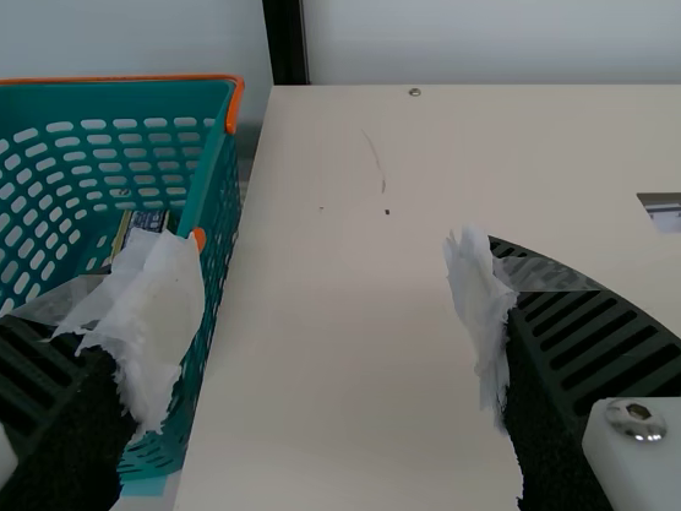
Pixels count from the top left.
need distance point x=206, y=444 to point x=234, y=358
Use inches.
approx 2.3 inches

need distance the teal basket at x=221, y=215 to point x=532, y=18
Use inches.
approx 17.0 inches

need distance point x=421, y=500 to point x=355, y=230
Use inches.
approx 8.4 inches

